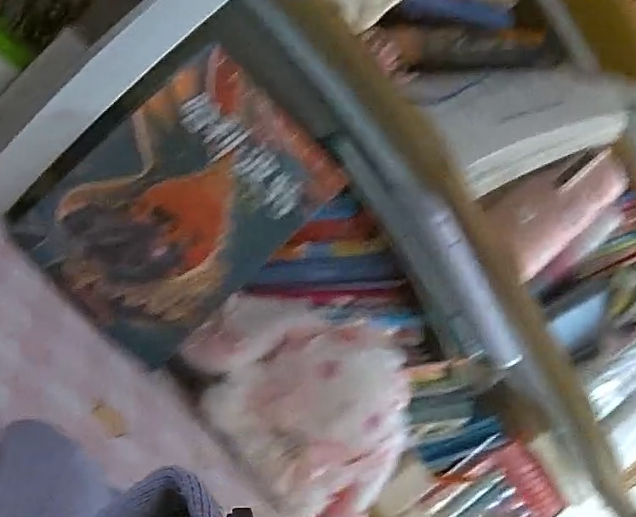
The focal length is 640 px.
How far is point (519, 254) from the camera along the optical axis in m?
0.637

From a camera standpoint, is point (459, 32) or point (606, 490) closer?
point (459, 32)

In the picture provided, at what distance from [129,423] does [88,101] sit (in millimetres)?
258

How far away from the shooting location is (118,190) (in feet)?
1.606

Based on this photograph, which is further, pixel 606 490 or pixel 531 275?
pixel 606 490

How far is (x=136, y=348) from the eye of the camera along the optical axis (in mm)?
488

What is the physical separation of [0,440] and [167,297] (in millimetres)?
235

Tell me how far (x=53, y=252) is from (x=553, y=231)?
482 mm

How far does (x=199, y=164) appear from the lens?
1.668 feet

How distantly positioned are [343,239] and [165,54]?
10.71 inches

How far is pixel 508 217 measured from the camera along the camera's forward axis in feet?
2.095

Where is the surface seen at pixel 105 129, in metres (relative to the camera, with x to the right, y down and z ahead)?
(-0.170, -0.111, 0.498)

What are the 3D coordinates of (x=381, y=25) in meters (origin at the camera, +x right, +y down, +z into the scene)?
(0.069, -0.236, 0.610)

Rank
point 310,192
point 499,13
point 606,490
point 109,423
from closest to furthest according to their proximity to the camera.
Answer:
point 109,423, point 310,192, point 499,13, point 606,490

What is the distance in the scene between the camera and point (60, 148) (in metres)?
0.484

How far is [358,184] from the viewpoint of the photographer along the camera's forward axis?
638 millimetres

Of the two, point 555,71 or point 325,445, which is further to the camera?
point 555,71

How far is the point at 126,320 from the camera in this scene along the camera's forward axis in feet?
1.595

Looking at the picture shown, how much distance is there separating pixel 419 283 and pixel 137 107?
0.334 metres

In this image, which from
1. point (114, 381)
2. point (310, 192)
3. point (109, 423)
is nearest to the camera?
point (109, 423)

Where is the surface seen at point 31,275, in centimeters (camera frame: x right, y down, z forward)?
(-21.8, 0.8, 45.3)

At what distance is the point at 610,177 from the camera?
0.636 metres

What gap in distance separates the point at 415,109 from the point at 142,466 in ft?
1.294
